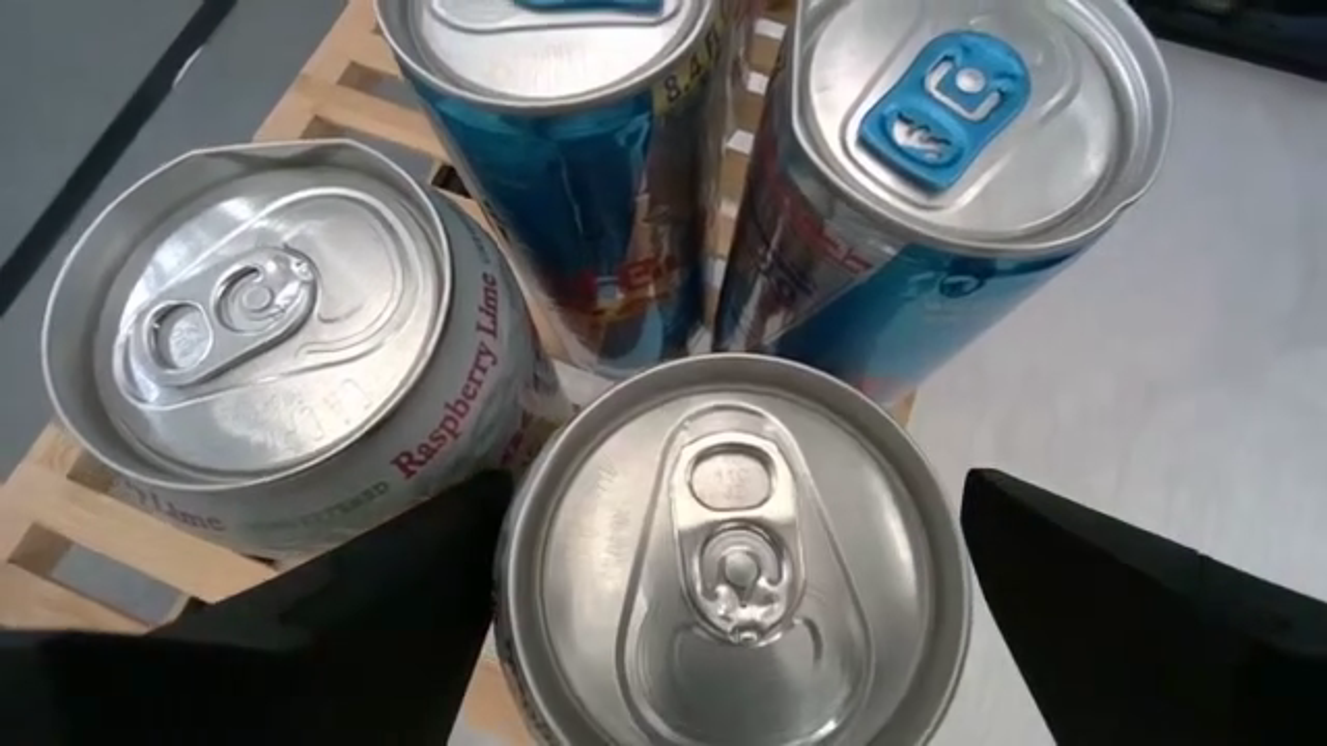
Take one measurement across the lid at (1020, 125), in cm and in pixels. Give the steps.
Physical size: about 4.7 cm
Edge pixels: (795, 125), (1166, 125)
Size in the image = 1166 - 795 = 371 px
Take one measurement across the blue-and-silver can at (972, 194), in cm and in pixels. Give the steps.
Physical size: about 4.5 cm
Edge pixels: (755, 145), (1109, 225)
Size in the image = sqrt((1109 - 755)^2 + (225 - 145)^2) = 363 px
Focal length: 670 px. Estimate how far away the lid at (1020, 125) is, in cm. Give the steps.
Distance from the camera = focal length * physical size / size in the image = 670 * 4.7 / 371 = 8.5 cm
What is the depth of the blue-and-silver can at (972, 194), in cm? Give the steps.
Distance from the camera = focal length * physical size / size in the image = 670 * 4.5 / 363 = 8.3 cm
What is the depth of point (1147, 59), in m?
0.086
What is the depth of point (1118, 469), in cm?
37.4
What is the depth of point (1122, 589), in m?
0.071
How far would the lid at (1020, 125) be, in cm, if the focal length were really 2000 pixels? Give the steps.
Distance from the camera = focal length * physical size / size in the image = 2000 * 4.7 / 371 = 25.3 cm
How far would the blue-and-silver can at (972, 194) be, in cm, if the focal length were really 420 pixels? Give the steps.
Distance from the camera = focal length * physical size / size in the image = 420 * 4.5 / 363 = 5.2 cm
